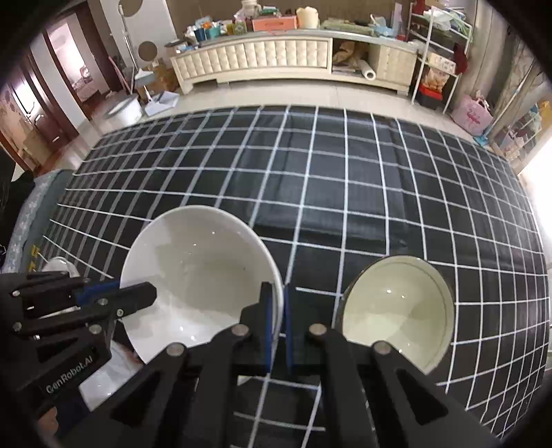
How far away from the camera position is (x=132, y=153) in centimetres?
33.3

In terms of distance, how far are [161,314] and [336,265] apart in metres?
0.166

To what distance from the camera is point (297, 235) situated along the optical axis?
0.222m

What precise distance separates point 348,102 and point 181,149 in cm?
114.5

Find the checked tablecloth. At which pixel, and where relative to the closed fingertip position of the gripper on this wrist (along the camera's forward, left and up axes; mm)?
(345, 179), offset (120, -85, 104)

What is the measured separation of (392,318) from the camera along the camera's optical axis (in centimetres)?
16.6

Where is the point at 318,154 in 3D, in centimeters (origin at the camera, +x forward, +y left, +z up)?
(27.2, -5.7, 10.8)

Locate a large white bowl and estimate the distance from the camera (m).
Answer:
[197, 272], 0.153 m

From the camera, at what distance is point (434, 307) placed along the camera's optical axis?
0.449 ft

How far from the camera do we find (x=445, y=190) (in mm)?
231

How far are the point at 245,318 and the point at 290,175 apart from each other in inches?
8.16

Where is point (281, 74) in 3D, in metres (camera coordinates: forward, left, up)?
(1.142, -0.031, 1.091)

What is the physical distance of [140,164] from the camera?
0.310 meters

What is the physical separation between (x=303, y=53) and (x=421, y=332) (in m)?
1.504

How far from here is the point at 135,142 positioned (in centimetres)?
35.2

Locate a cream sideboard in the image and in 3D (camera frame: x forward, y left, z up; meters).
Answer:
[262,59], at (1.047, 0.096, 1.163)

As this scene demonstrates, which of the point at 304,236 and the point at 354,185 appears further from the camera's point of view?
the point at 354,185

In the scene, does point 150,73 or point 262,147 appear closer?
point 262,147

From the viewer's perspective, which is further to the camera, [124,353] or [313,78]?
[313,78]

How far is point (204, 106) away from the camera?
3.804 feet
